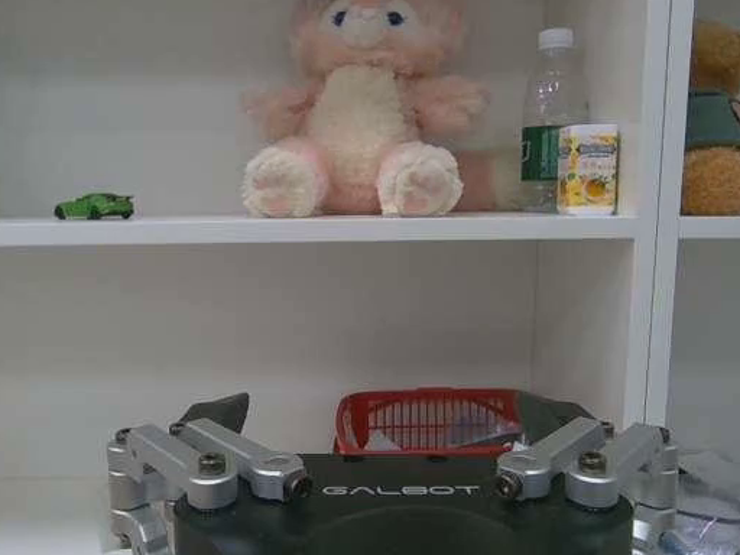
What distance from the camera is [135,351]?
0.714m

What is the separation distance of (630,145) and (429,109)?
190 mm

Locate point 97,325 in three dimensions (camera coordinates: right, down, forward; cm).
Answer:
(-34.4, 6.1, 70.7)

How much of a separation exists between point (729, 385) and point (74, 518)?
836mm

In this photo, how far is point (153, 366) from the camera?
0.718 metres

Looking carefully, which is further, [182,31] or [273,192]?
[182,31]

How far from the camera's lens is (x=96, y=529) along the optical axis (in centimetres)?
62.4

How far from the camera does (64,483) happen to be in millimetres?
720

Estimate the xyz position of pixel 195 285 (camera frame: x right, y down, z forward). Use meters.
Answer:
(-0.218, 0.010, 0.706)

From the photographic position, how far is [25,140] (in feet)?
2.201

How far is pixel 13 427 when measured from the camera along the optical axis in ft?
2.361

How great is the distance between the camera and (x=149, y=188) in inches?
27.06

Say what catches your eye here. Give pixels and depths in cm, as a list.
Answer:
- red basket [427,419]: 73.4 cm
- green toy car [93,207]: 51.1 cm

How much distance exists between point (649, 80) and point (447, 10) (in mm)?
232

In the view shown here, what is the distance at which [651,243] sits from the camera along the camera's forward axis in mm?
485

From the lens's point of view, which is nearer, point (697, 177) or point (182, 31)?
point (697, 177)

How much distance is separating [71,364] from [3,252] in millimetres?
163

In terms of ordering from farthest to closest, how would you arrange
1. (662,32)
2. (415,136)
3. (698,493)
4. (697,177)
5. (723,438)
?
(723,438), (698,493), (415,136), (697,177), (662,32)
